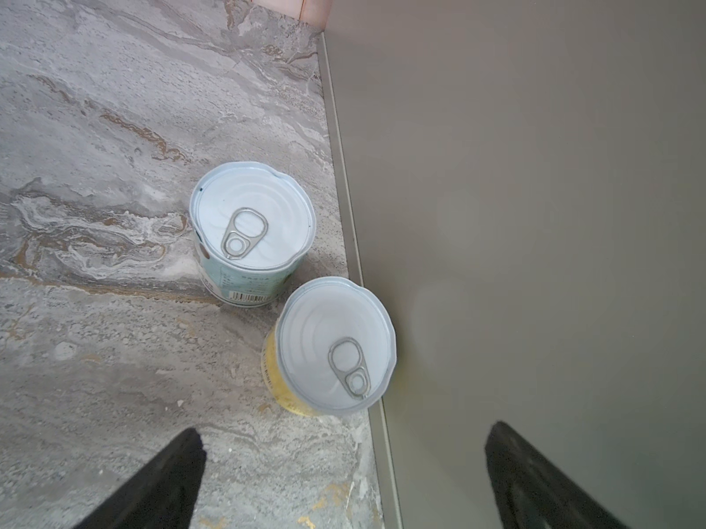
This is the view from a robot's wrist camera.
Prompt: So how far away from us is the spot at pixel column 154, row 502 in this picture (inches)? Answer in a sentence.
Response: Seen from the camera, the spot at pixel column 154, row 502 lies at a depth of 3 in.

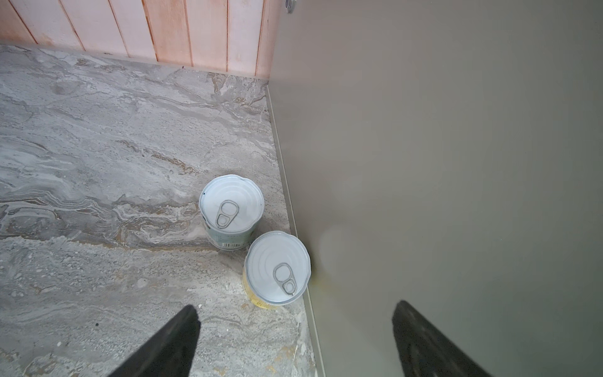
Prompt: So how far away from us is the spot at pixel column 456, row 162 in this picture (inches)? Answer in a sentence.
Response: Seen from the camera, the spot at pixel column 456, row 162 lies at a depth of 4 in.

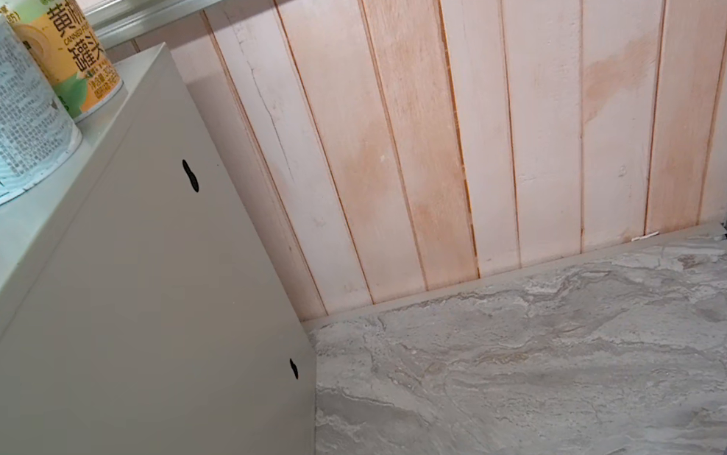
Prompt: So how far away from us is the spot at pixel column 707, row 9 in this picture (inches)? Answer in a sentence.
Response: Seen from the camera, the spot at pixel column 707, row 9 lies at a depth of 20 in.

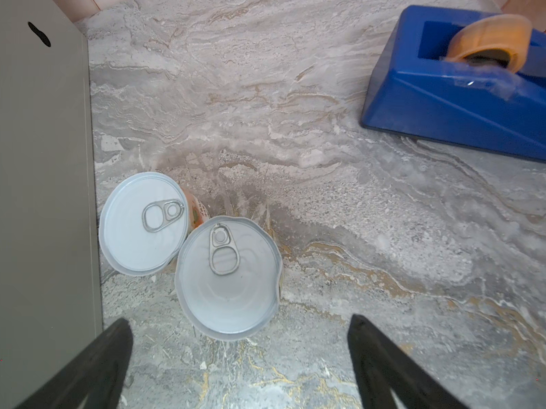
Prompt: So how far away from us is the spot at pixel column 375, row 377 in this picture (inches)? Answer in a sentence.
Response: Seen from the camera, the spot at pixel column 375, row 377 lies at a depth of 3 in.

